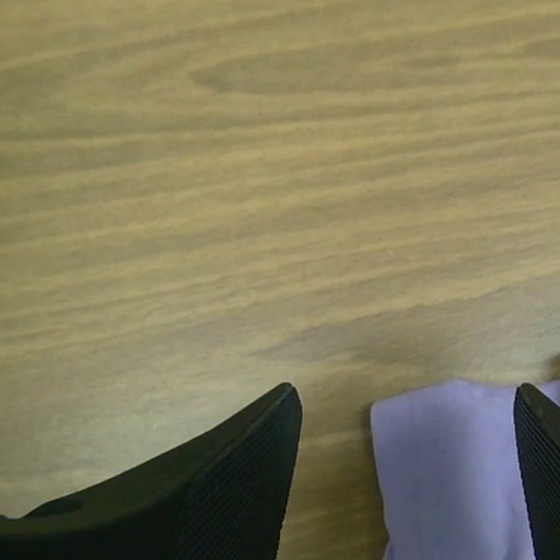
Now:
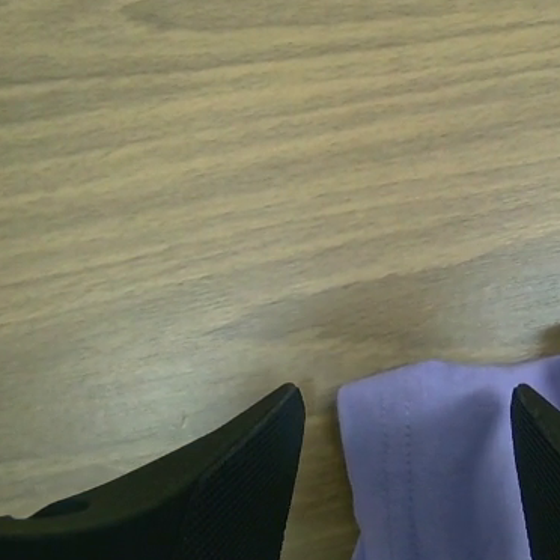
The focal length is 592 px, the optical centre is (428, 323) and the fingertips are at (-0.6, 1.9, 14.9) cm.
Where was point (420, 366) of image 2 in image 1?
[445, 385]
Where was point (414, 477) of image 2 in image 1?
[441, 485]
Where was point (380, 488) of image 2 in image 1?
[409, 496]
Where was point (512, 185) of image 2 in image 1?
[524, 228]
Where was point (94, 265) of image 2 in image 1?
[154, 292]
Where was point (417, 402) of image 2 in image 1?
[443, 417]
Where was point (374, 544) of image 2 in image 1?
[402, 548]
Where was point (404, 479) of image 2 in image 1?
[432, 486]
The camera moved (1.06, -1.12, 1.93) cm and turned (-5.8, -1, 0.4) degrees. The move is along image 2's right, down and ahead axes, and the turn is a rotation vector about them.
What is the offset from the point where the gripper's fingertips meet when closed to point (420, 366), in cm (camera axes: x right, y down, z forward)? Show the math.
Match in image 1: (445, 385)
Lens distortion: small
Corrected for the turn = (445, 385) rotated by (5.8, 1, -0.4) degrees = (455, 325)
Parallax in y = 325 − 366 = -41 px
Pixels from centre = 325 − 323 = 2 px
Depth = (focal length × move down − pixels from centre × move ahead) / parallax = (592 × (-1.12) − 2 × 1.93) / (-41) = (-663.04 − 3.86) / (-41) = -666.9 / (-41) = 16.3 cm
Right of the camera = (x − centre x) × depth / focal length = (420 − 428) × 16.3 / 592 = -0.2 cm
Down from the camera = (y − centre y) × depth / focal length = (366 − 323) × 16.3 / 592 = 1.2 cm
From the fingertips = (right, down, depth) − fingertips = (-0.2, 1.2, 16.3) − (-0.6, 1.9, 14.9) = (0.4, -0.7, 1.4) cm
Between the fingers? maybe
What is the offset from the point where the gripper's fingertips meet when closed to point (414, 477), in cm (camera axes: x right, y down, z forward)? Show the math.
Match in image 1: (441, 485)
Lens distortion: small
Corrected for the turn = (441, 485) rotated by (5.8, 1, -0.4) degrees = (452, 422)
Parallax in y = 422 − 477 = -55 px
Pixels from centre = 422 − 323 = 99 px
Depth = (focal length × move down − pixels from centre × move ahead) / parallax = (592 × (-1.12) − 99 × 1.93) / (-55) = (-663.04 − 191.07) / (-55) = -854.11 / (-55) = 15.5 cm
Right of the camera = (x − centre x) × depth / focal length = (414 − 428) × 15.5 / 592 = -0.4 cm
Down from the camera = (y − centre y) × depth / focal length = (477 − 323) × 15.5 / 592 = 4.0 cm
From the fingertips = (right, down, depth) − fingertips = (-0.4, 4.0, 15.5) − (-0.6, 1.9, 14.9) = (0.2, 2.1, 0.6) cm
Between the fingers? no
